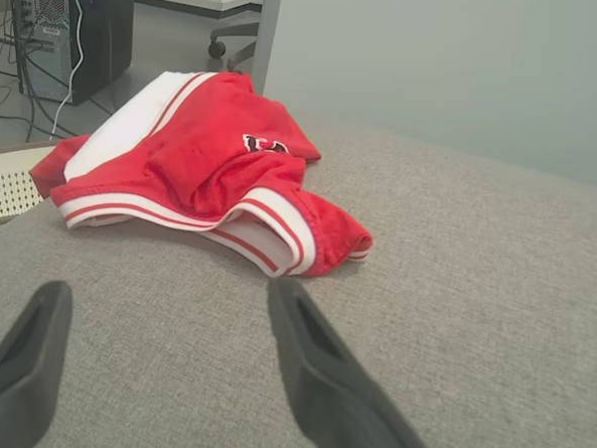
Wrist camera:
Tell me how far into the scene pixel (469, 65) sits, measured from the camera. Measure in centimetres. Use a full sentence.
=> By my estimate, pixel (469, 65) is 73.3 cm from the camera.
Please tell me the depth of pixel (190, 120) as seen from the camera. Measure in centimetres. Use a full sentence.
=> From where the picture was taken, pixel (190, 120) is about 33.3 cm away.
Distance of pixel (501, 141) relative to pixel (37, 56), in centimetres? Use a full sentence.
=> Measured in 3D, the distance from pixel (37, 56) to pixel (501, 141) is 117.7 cm.
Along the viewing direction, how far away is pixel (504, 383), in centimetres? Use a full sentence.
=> Looking through the camera, pixel (504, 383) is about 26.4 cm away.
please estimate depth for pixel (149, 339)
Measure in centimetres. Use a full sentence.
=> From the lens, pixel (149, 339) is about 24.7 cm away.
